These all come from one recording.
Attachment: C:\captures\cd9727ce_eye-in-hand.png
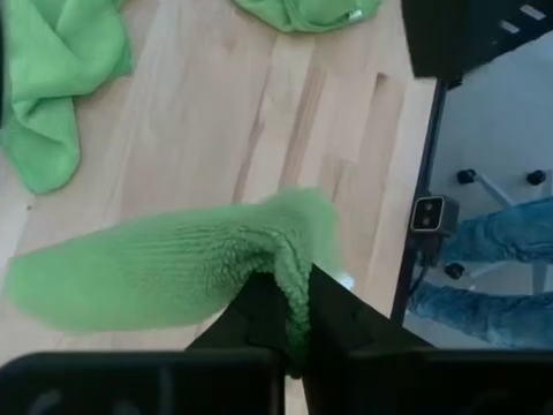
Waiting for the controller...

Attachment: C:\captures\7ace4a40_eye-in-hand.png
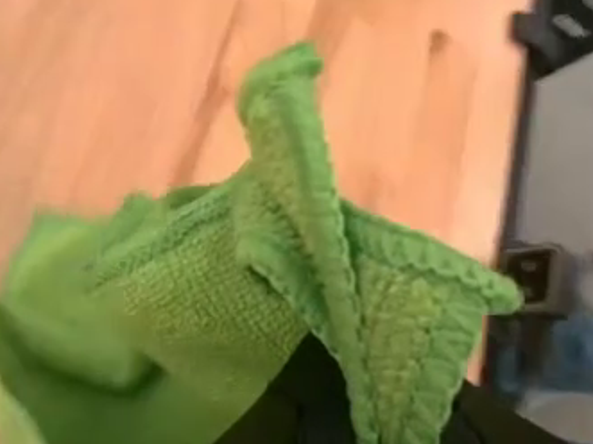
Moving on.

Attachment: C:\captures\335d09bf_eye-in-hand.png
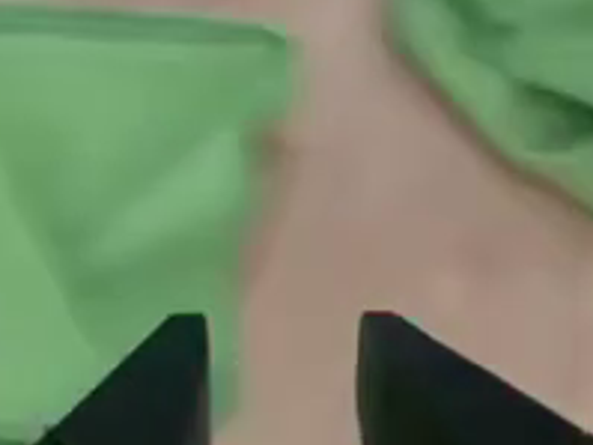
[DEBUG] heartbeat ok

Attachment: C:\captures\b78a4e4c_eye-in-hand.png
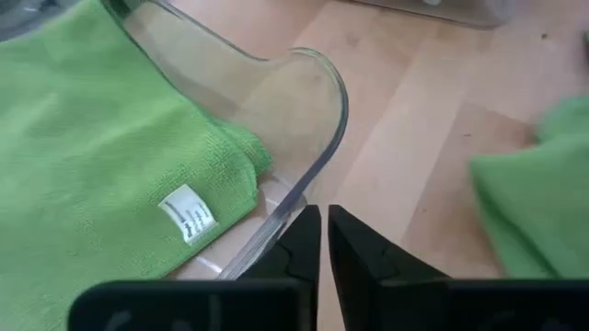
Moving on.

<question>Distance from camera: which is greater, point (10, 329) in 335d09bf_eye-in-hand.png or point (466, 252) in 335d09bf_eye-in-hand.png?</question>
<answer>point (466, 252) in 335d09bf_eye-in-hand.png</answer>
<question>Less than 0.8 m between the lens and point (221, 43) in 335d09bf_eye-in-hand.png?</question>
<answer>yes</answer>
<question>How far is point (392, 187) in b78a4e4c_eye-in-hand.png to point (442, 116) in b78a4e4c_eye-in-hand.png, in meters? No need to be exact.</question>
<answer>0.07 m</answer>
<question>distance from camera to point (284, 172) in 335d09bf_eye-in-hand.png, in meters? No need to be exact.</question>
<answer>0.40 m</answer>
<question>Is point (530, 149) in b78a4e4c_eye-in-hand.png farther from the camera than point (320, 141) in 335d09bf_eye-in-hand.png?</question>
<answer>no</answer>
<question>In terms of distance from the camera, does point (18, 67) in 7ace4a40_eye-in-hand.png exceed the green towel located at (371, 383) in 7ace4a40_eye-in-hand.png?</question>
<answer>yes</answer>
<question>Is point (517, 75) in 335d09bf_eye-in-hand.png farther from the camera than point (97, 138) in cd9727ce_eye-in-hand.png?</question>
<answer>yes</answer>
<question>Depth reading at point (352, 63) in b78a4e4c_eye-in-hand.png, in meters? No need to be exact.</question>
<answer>0.24 m</answer>
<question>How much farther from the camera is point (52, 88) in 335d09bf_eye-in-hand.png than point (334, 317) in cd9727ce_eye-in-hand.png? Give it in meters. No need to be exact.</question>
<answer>0.29 m</answer>
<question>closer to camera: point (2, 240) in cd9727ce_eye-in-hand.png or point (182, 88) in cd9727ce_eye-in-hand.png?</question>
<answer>point (2, 240) in cd9727ce_eye-in-hand.png</answer>
